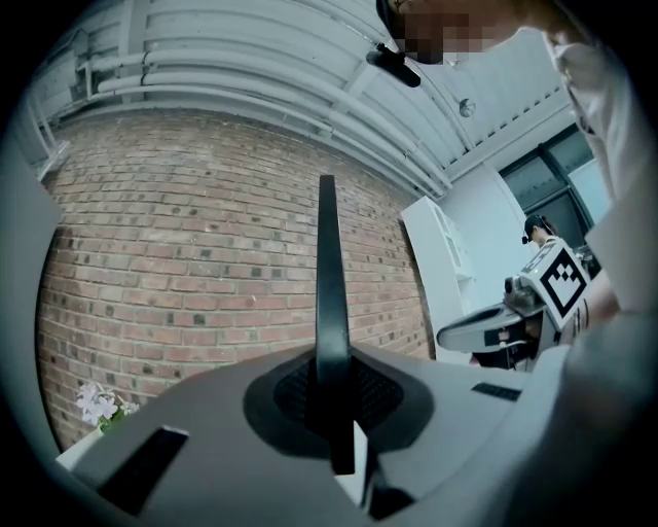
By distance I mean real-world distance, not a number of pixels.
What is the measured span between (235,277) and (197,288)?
143 mm

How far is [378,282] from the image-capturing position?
0.909 meters

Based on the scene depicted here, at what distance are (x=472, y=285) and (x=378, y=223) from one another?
1.168m

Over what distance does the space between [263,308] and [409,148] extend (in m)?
1.838

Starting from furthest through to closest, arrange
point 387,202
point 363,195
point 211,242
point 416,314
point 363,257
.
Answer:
point 387,202
point 363,195
point 416,314
point 363,257
point 211,242

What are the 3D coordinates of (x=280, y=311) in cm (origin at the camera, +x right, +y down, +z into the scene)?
(-18.7, 18.5, 57.3)

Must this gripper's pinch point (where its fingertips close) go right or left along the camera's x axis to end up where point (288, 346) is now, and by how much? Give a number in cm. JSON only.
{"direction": "left", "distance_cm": 16.0}

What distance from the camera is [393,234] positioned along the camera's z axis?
1200 millimetres

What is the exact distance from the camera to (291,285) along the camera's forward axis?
63.1 cm

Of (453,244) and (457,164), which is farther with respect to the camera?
(457,164)

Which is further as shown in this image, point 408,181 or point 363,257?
point 408,181

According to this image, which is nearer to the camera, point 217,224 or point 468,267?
point 217,224

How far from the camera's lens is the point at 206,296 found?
45.1 cm

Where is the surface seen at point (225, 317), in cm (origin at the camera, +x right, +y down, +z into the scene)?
(-35.6, 18.7, 46.5)

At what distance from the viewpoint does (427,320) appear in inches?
41.82

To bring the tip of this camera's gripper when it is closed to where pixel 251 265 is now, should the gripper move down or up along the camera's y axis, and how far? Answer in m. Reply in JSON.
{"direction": "up", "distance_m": 0.048}

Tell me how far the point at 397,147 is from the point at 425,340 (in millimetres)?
1822

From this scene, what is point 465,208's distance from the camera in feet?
5.480

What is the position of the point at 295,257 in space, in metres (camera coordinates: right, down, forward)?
(-0.147, -0.026, 0.685)

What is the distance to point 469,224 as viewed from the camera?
162.4 cm

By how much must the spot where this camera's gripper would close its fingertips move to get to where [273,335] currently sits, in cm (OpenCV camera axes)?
(-21.0, 21.2, 41.9)

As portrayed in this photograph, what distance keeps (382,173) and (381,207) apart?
2.249 ft

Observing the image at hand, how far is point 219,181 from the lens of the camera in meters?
0.604

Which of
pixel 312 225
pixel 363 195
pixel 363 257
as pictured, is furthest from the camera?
pixel 363 195

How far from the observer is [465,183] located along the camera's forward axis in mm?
1661

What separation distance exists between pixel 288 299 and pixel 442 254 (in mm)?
1051

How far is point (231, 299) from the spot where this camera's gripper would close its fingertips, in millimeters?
530
